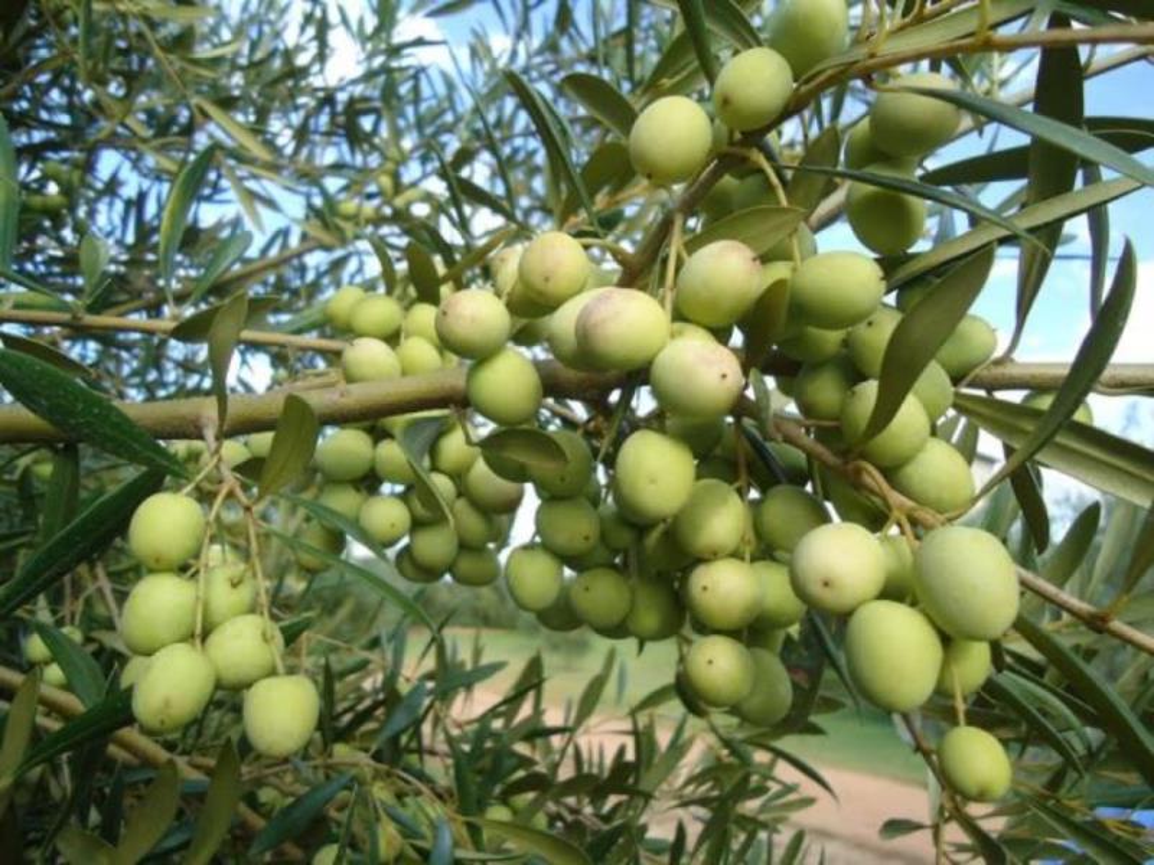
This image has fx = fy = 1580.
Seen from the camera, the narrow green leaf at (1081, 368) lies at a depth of 12.5 in.
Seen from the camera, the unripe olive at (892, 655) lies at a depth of 12.4 in.
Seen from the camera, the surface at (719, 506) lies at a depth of 13.8 in.
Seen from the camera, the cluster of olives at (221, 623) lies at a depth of 14.4 in.
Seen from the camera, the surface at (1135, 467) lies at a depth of 13.4 in.
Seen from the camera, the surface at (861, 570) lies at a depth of 12.3 in.
